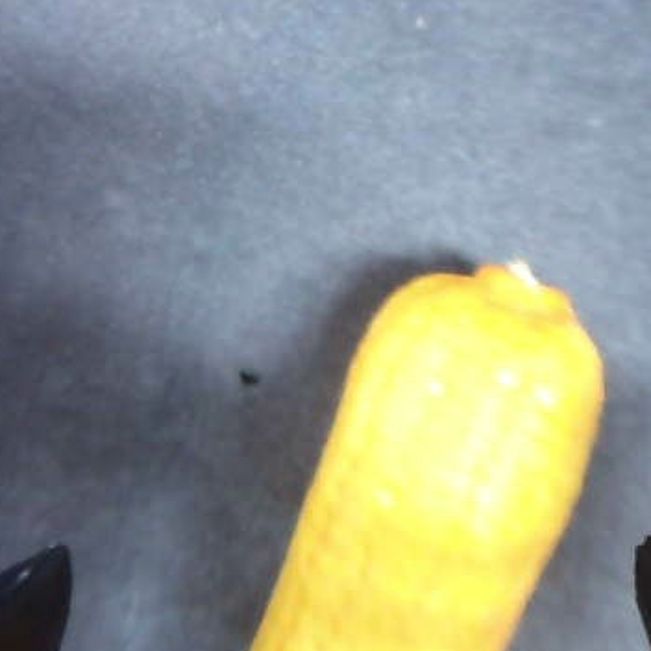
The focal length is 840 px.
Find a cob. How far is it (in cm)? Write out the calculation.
Location: (418, 546)
Edge pixels: (294, 528), (523, 613)
Apparent size = √((523 − 294)² + (613 − 528)²) = 244 px
Physical size ≈ 3.9 cm
Depth = focal length × physical size ÷ apparent size = 840 × 3.9 ÷ 244 = 13.4 cm
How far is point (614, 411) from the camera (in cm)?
16.1
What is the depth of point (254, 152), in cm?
17.0
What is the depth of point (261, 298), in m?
0.169
